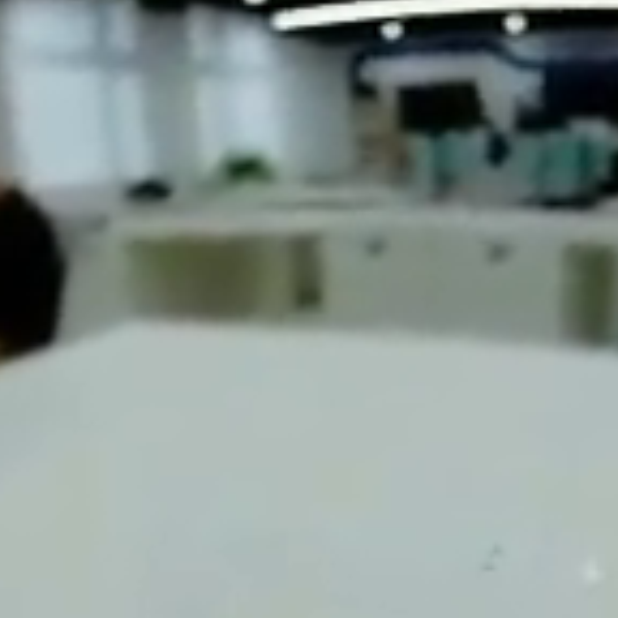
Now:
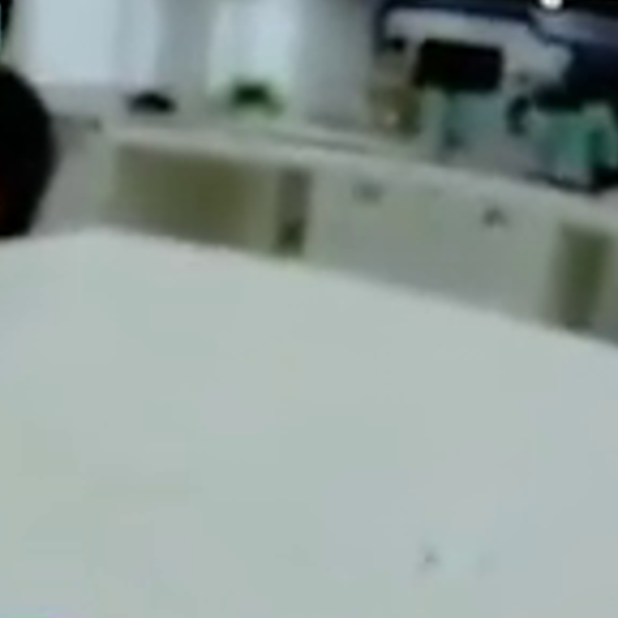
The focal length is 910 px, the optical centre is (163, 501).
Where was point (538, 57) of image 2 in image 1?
[513, 83]
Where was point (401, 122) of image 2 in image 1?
[392, 171]
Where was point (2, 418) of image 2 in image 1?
[97, 504]
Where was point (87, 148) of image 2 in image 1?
[95, 247]
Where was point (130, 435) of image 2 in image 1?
[214, 502]
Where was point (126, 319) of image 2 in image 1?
[183, 403]
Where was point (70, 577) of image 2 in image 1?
out of view
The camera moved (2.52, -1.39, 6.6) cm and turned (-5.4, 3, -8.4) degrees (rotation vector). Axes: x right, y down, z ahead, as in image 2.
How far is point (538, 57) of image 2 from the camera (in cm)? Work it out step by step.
Match in image 1: (513, 83)
Lens distortion: too large to triangulate
Depth by eye ≈ 453.0 cm
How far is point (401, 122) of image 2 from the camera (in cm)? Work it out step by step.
Match in image 1: (392, 171)
Lens distortion: too large to triangulate
Depth by eye ≈ 464.0 cm
